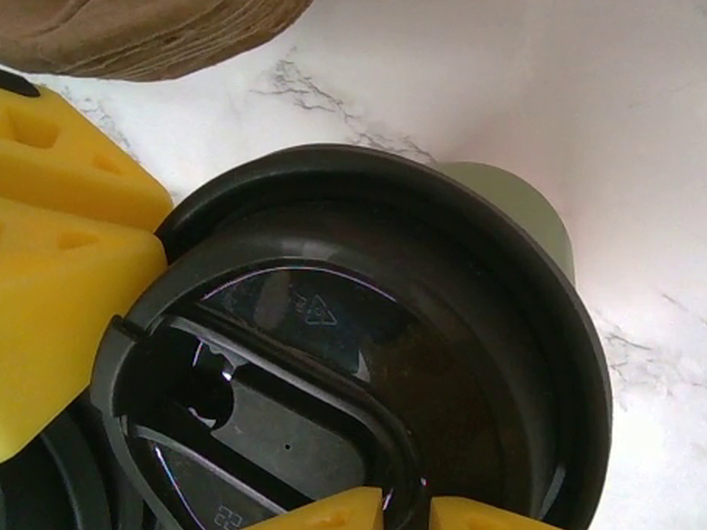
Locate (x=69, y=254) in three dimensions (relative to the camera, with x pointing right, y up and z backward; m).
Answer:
(-0.043, 0.002, -0.096)

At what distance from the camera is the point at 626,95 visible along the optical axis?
17.3 cm

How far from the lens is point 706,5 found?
0.160 metres

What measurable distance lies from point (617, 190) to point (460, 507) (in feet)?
0.435

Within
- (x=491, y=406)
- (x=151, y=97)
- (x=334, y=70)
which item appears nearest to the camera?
(x=491, y=406)

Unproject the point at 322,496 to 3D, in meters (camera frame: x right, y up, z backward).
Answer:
(-0.005, -0.036, -0.096)

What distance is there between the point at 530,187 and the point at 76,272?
0.453 ft

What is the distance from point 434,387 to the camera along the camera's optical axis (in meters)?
0.085

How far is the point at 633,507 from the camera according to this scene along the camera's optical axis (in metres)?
0.203

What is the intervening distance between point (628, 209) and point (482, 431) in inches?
4.85

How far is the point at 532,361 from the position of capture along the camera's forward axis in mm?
88

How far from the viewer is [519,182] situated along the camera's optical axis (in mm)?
188

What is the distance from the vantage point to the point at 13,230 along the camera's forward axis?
94 millimetres

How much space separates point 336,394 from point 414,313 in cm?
1.7

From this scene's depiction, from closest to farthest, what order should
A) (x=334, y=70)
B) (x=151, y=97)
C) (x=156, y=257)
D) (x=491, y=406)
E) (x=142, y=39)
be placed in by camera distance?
(x=491, y=406), (x=156, y=257), (x=142, y=39), (x=334, y=70), (x=151, y=97)

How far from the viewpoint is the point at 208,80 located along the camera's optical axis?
22.8 centimetres

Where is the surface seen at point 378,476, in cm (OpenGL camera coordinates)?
(0.4, -3.2, -9.1)

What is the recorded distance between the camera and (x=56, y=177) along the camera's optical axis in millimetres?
110

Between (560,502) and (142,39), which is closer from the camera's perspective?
(560,502)

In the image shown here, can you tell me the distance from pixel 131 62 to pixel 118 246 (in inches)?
3.05

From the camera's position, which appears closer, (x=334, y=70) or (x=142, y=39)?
(x=142, y=39)

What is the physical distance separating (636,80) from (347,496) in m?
0.147
